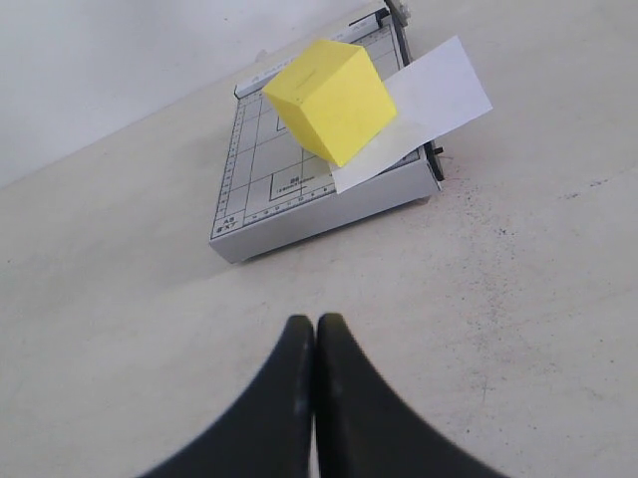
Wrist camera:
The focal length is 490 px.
In this gripper camera view, is the yellow cube seen at x=331, y=99 too wide to fit between fingers that open to 50 mm? yes
Going from the paper seen at x=437, y=94 to the yellow cube seen at x=331, y=99, what are the camera-frame left/right, up/down and forward/back distances? 76 mm left / 8 mm down / 20 mm back
